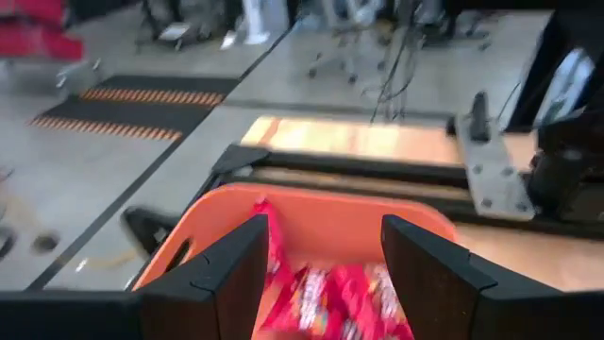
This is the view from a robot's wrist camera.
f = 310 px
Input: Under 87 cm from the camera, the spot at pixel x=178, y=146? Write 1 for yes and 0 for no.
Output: 0
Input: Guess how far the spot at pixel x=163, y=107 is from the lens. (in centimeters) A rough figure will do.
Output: It's about 268 cm away.
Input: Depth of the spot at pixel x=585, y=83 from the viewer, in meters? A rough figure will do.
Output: Depth: 0.25 m.
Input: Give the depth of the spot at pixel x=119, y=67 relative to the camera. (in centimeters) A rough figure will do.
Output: Somewhere near 362 cm.
